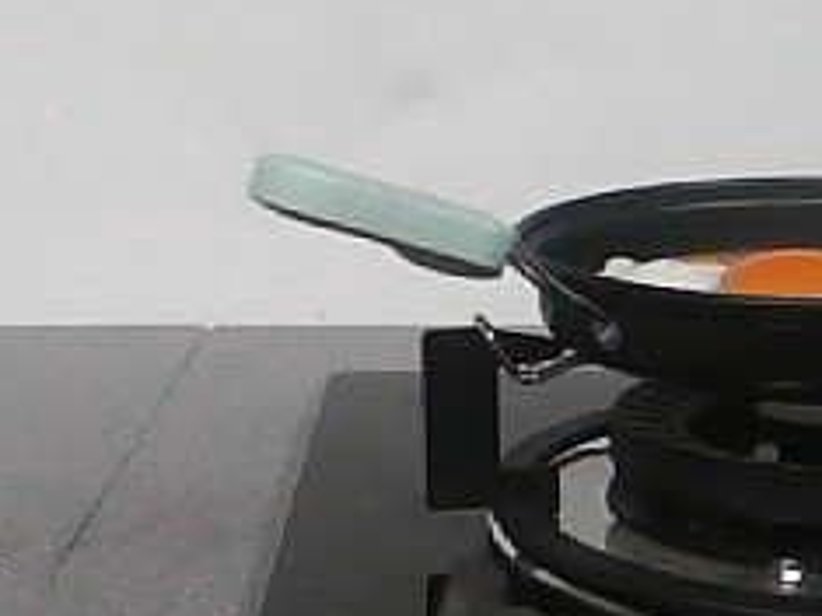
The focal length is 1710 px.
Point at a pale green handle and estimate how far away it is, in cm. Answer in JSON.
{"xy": [376, 211], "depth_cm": 37.5}
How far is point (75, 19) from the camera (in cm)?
70.9
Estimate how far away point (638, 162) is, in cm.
72.5
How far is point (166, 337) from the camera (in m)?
0.723
